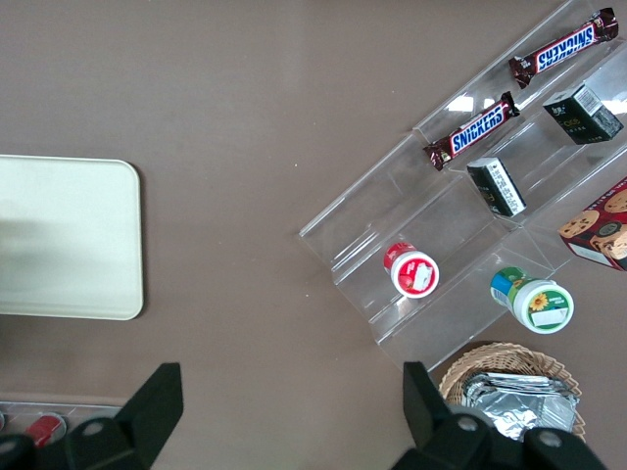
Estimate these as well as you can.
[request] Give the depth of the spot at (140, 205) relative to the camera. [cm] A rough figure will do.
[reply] 62 centimetres, roughly.
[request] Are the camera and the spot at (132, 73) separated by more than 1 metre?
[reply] nope
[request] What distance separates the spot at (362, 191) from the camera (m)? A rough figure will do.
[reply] That's 0.60 metres.
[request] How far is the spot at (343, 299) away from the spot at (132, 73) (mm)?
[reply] Somewhere around 471 millimetres.
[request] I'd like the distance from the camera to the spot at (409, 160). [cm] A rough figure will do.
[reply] Estimated at 59 centimetres.
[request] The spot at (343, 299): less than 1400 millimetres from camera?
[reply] yep
